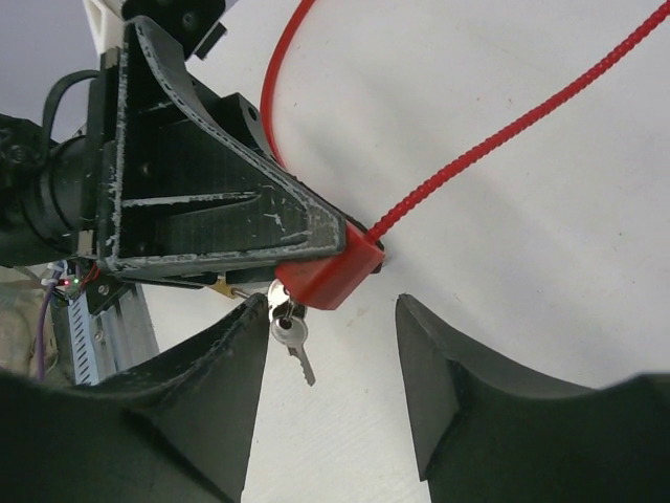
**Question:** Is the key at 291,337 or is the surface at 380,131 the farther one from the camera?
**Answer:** the surface at 380,131

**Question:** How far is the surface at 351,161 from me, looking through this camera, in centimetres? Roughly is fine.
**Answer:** 40 cm

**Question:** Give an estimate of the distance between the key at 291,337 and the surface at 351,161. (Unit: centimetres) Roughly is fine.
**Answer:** 28 cm

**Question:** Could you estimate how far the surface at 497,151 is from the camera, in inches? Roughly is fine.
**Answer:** 13 in

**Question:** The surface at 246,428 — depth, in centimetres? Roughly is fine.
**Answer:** 11 cm

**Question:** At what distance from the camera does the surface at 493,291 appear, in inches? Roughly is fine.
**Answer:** 11 in

